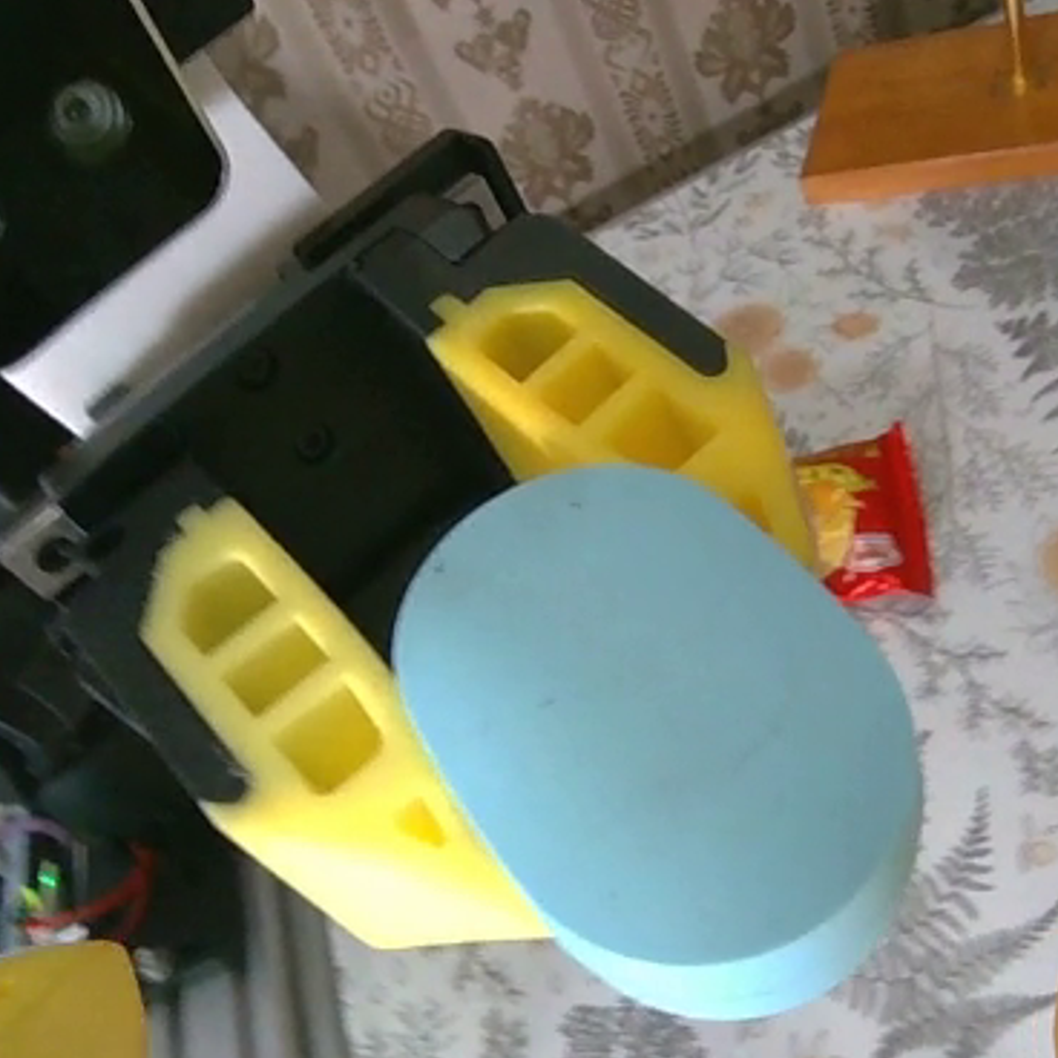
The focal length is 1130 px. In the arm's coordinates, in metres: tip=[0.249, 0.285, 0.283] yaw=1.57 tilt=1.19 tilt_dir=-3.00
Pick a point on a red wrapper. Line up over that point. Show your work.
Red wrapper: pixel (863, 518)
Going straight down, the gripper lands at: (600, 993)
Error right in the picture ≈ 0.029 m
Error up in the picture ≈ 0.267 m
Picture right, in the arm's axes = (cos(yaw), sin(yaw)) = (cos(1.57), sin(1.57)) = (0.001, 1.000)
Picture up, in the arm's axes = (-sin(yaw), cos(yaw)) = (-1.000, 0.001)
Move = error right · picture right + error up · picture up = 0.029 · (0.001, 1.000) + 0.267 · (-1.000, 0.001) = (-0.267, 0.029) m
Target = tip + move = (0.249, 0.285) + (-0.267, 0.029) = (-0.018, 0.314) m
Distance to move = √((-0.267)² + 0.029²) = 0.269 m
Lined up before moving (within 0.02 m)? 0.269 ≥ 0.02, so no
